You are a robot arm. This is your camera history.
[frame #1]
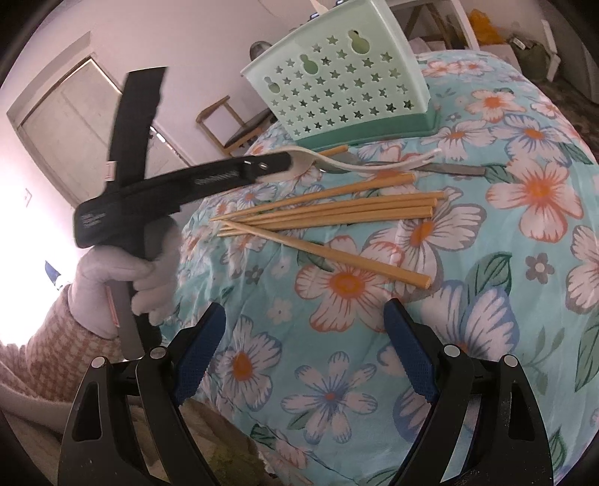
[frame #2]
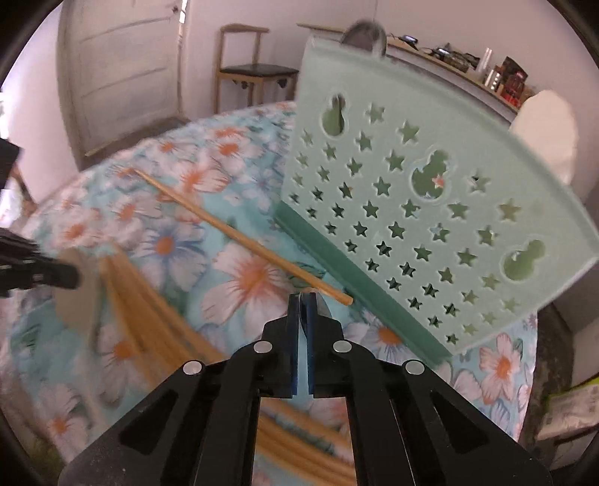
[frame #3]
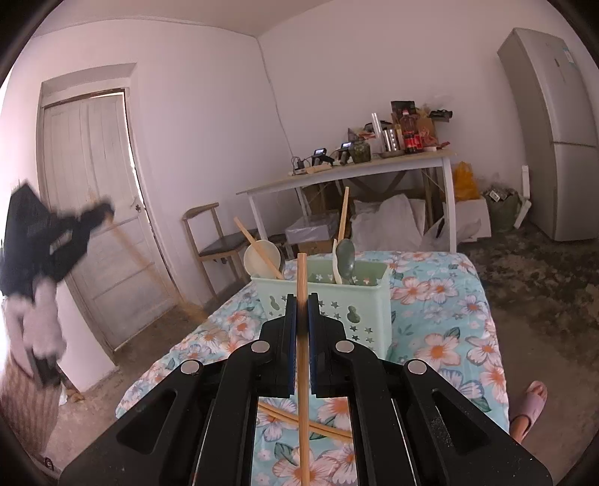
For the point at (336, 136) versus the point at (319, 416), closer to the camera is the point at (319, 416).
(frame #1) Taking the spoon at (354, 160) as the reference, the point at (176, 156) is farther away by 129.3 centimetres.
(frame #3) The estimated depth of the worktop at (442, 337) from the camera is 25.9 centimetres.
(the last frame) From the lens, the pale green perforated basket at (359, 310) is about 23.1 centimetres away.
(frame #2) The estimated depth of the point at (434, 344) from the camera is 12.1 centimetres.
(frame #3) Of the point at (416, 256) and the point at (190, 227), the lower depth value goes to the point at (416, 256).
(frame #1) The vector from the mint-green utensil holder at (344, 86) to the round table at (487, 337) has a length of 22.1 centimetres.
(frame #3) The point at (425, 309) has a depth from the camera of 32.2 centimetres.
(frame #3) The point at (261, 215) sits 216.2 centimetres from the camera.
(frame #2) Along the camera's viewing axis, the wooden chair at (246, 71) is 93.8 centimetres out.
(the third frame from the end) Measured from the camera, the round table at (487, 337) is 6.7 centimetres away.
